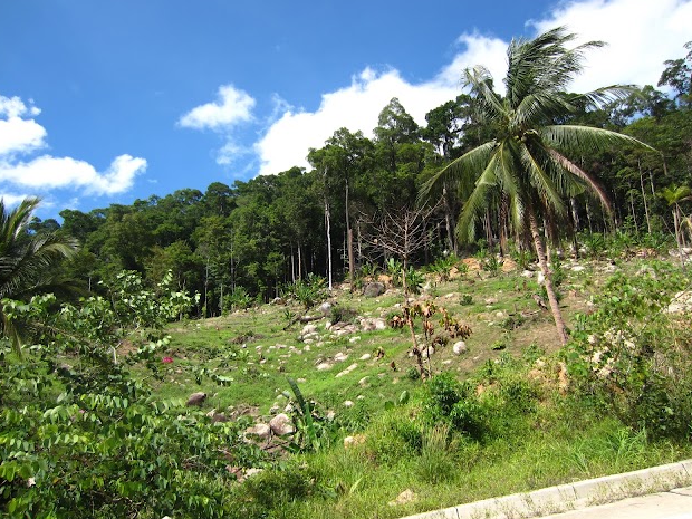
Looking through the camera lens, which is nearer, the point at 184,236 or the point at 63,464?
the point at 63,464

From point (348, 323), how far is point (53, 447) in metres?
16.8

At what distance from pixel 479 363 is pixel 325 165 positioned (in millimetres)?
26881

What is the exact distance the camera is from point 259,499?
4325mm

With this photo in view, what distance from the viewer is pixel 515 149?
9350 millimetres

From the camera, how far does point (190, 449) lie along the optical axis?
3.56 m

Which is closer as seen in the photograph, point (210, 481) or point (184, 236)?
point (210, 481)

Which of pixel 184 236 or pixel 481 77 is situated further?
pixel 184 236

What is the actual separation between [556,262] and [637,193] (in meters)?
22.9

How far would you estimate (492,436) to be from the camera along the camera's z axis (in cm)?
567

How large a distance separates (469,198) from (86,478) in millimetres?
8710

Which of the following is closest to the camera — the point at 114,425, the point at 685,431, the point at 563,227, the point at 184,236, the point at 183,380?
the point at 114,425

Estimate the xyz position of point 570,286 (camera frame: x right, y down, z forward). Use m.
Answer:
(7.19, 0.86, 14.86)

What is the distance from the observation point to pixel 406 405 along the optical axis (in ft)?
23.9

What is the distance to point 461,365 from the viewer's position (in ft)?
37.1

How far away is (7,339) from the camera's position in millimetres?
3688

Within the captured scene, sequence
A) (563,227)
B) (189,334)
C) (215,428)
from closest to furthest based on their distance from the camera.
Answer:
(215,428) < (563,227) < (189,334)

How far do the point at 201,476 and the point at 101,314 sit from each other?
1.66m

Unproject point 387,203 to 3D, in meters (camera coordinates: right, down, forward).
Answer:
(3.17, -4.22, 35.02)

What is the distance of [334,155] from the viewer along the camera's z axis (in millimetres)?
34828

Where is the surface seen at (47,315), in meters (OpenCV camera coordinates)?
(-2.36, 0.44, 3.65)

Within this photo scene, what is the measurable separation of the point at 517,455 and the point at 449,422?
0.82 meters

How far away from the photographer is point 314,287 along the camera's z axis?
26630mm
